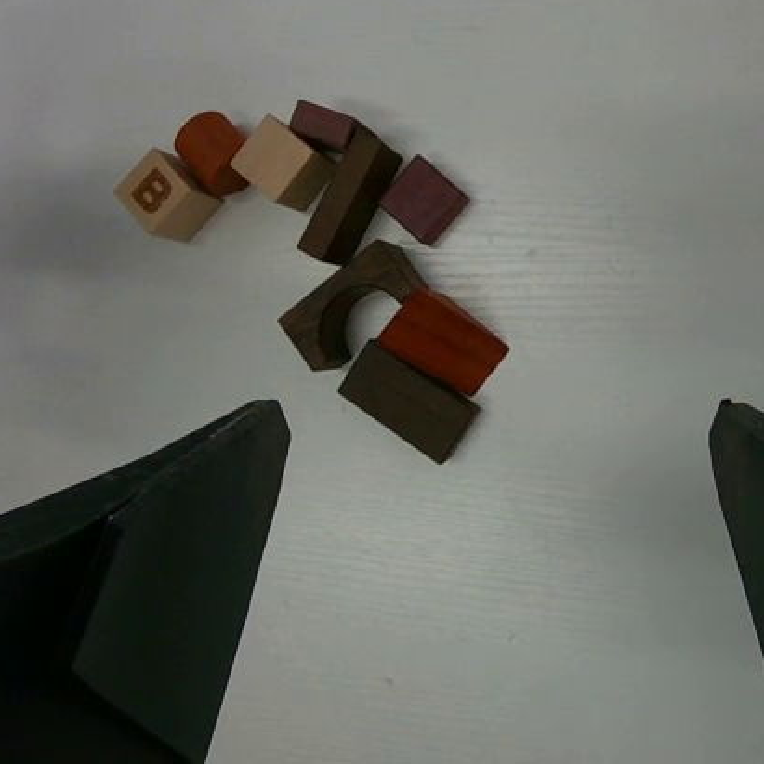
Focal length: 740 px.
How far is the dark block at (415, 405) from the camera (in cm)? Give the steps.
Real size ≈ 5.9 cm
Endpoints: (353, 364), (461, 436)
Size in the image = √((461 − 353)² + (436 − 364)²) = 130 px
Distance from the camera = focal length × real size ÷ size in the image = 740 × 5.9 ÷ 130 = 33.6 cm
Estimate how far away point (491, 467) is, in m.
0.334
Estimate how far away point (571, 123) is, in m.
0.331
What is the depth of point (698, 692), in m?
0.316
